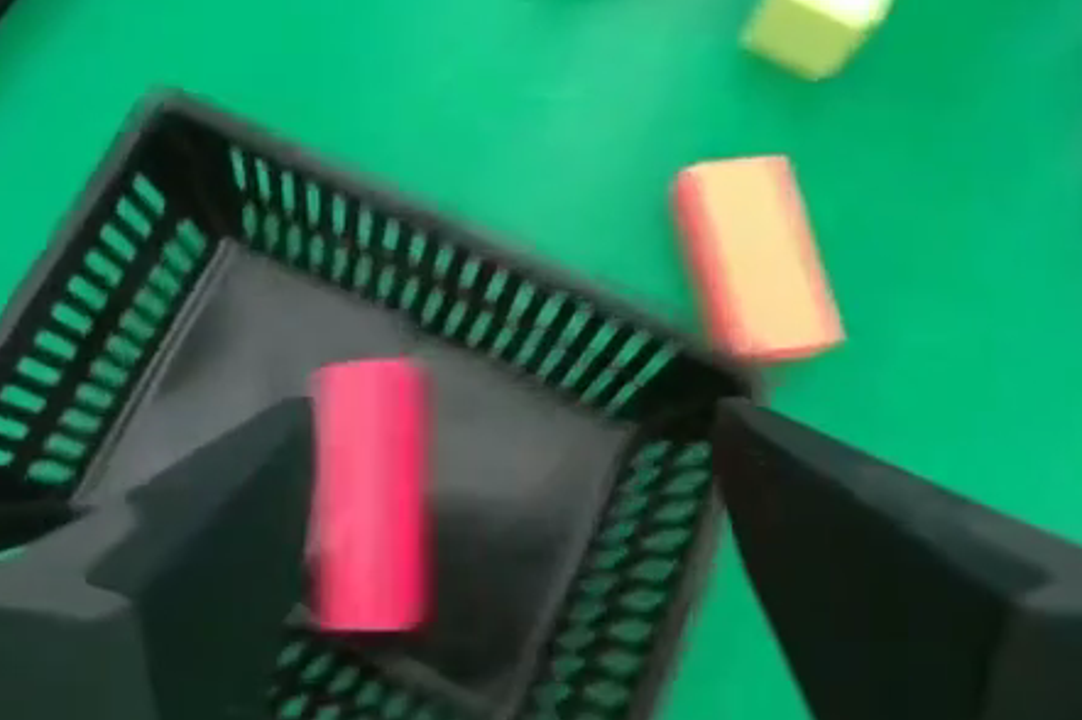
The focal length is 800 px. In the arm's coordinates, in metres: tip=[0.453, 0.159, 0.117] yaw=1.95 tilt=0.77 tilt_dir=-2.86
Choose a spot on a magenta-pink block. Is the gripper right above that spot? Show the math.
Magenta-pink block: at (368, 488)
Where the gripper would land: (445, 546)
Offset right in the image ≈ -0.021 m
Offset up in the image ≈ 0.010 m
Image right, in the arm's axes = (cos(yaw), sin(yaw)) = (cos(1.95), sin(1.95)) = (-0.370, 0.929)
Image up, in the arm's axes = (-sin(yaw), cos(yaw)) = (-0.929, -0.370)
Move = offset right × image right + offset up × image up = -0.021 × (-0.370, 0.929) + 0.010 × (-0.929, -0.370) = (-0.002, -0.023) m
Target = tip + move = (0.453, 0.159) + (-0.002, -0.023) = (0.451, 0.136) m
Length of the move = √((-0.002)² + (-0.023)²) = 0.023 m
Lined up (within 0.02 m)? 0.023 ≥ 0.02, so no
